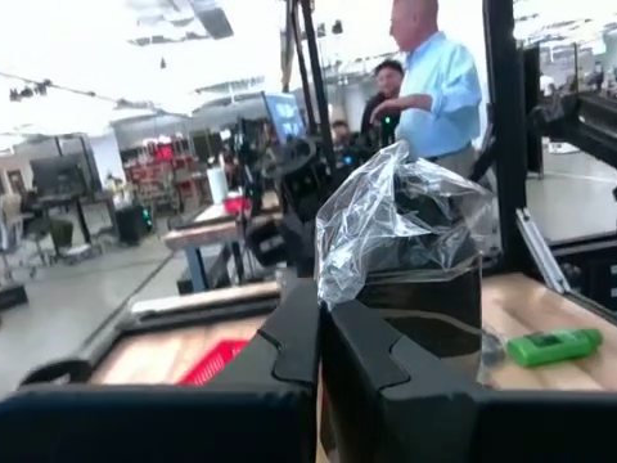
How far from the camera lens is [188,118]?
15.860 feet

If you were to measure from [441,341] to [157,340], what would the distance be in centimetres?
70.3

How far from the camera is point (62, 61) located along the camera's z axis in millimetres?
4412

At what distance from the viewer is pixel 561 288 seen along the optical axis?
66.1cm

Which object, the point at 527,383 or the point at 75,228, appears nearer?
the point at 527,383

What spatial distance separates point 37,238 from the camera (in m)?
4.675

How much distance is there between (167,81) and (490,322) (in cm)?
491.8

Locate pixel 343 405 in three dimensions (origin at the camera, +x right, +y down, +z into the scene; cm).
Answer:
(0.6, 3.3, 7.8)

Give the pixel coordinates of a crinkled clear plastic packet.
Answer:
(405, 220)

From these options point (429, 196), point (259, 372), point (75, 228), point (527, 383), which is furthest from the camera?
point (75, 228)

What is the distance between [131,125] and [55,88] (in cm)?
90.4

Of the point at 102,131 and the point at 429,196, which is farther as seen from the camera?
the point at 102,131

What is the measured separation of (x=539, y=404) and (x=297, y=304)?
5.7 cm

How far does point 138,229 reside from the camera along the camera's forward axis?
4919 mm

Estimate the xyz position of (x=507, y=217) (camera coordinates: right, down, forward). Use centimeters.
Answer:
(34.4, -2.3, 74.7)

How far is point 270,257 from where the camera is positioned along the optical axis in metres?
0.557

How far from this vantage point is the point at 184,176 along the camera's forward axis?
4.925 metres

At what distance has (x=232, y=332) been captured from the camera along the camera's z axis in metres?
0.706
